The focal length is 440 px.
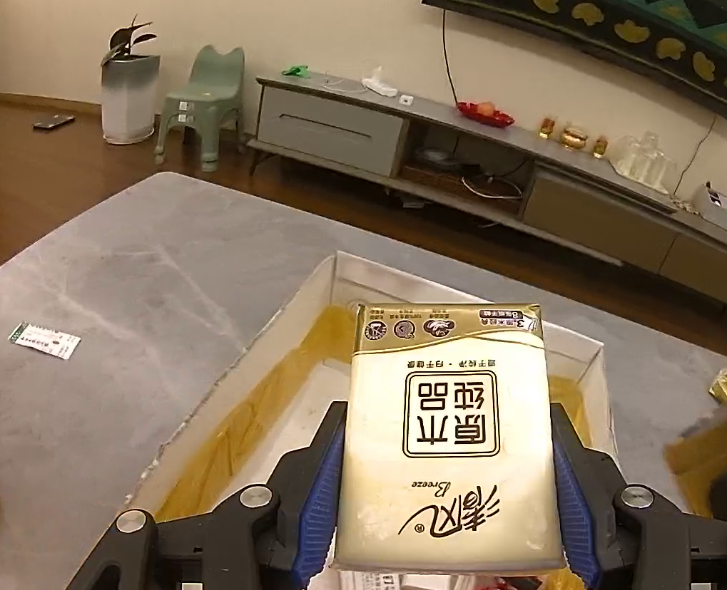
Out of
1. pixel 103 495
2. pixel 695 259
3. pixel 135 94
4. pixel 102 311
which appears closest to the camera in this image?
pixel 103 495

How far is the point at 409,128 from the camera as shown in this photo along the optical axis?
1.498 m

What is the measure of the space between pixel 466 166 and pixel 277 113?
2.561 feet

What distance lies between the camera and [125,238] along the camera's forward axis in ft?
1.720

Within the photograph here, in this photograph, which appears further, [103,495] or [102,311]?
[102,311]

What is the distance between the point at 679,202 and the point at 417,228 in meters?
1.111

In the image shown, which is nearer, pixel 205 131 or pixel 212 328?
pixel 212 328

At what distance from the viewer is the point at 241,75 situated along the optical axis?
1816 mm

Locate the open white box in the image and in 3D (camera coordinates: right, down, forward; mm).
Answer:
(588, 378), at (169, 64, 297)

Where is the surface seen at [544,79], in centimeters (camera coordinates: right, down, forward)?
(68.4, -87.2, 149.0)

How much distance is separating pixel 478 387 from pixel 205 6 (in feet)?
7.812

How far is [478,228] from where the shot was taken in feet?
5.766

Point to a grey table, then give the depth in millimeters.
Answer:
[125,300], 432 millimeters

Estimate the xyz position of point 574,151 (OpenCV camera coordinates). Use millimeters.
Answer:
(810, -576, 1515)

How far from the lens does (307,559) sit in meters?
0.073

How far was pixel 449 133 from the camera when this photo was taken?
175.2 cm

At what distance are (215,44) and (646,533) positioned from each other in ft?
7.734

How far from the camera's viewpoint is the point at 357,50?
1680mm

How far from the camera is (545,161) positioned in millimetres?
1365

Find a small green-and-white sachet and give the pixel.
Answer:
[45, 341]
